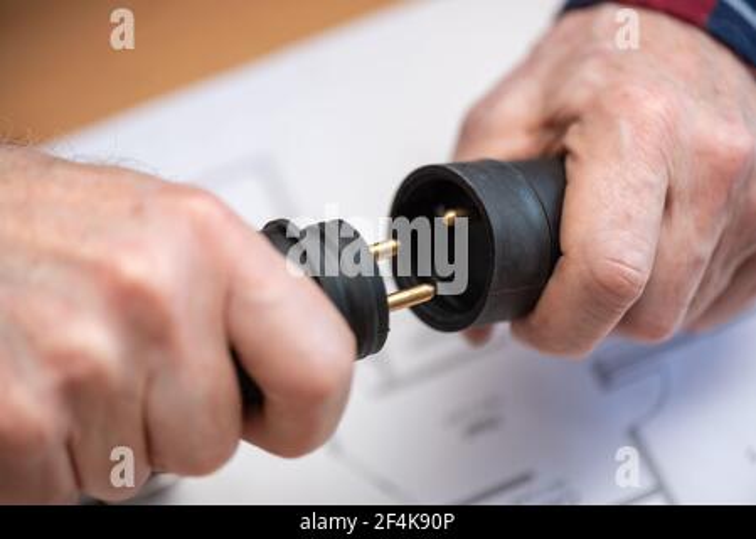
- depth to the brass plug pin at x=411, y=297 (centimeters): 35.3
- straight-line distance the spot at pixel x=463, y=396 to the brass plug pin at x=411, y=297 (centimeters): 7.7
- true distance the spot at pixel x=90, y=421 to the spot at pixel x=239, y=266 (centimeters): 4.8
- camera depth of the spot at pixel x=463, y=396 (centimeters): 42.0
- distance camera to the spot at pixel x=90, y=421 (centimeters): 29.8
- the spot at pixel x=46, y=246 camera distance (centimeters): 29.7
